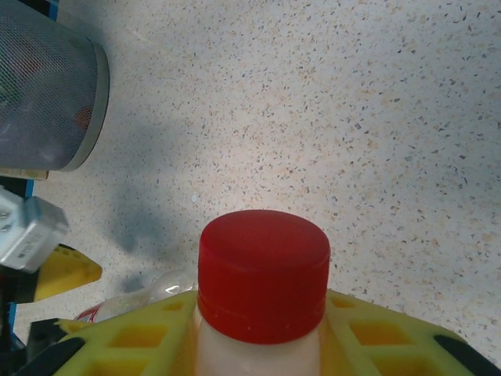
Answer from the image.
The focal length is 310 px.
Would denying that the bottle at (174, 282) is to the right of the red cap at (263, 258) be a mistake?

no

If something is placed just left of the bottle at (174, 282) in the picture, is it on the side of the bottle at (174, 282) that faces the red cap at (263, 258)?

no

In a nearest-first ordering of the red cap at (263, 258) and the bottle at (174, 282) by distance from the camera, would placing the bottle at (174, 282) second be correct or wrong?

correct

